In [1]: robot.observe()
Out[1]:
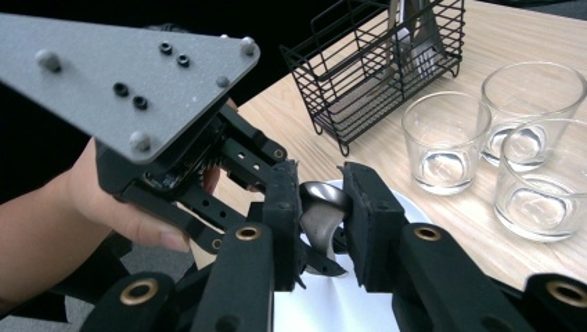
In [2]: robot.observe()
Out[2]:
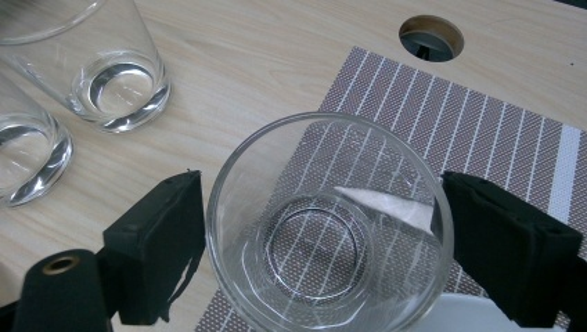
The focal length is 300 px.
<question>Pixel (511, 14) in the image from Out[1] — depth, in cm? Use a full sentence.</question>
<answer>The depth at pixel (511, 14) in the image from Out[1] is 45.9 cm.</answer>
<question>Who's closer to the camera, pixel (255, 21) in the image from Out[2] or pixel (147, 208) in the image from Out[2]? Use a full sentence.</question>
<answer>Of pixel (255, 21) in the image from Out[2] and pixel (147, 208) in the image from Out[2], the one in front from the camera's view is pixel (147, 208) in the image from Out[2].</answer>
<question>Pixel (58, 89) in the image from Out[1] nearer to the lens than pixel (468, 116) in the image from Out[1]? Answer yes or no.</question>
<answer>yes</answer>
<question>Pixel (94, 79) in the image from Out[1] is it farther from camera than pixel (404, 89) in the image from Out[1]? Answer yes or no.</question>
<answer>no</answer>
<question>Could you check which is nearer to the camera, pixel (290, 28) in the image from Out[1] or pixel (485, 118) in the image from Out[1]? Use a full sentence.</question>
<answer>Between pixel (290, 28) in the image from Out[1] and pixel (485, 118) in the image from Out[1], the one more in the foreground is pixel (485, 118) in the image from Out[1].</answer>
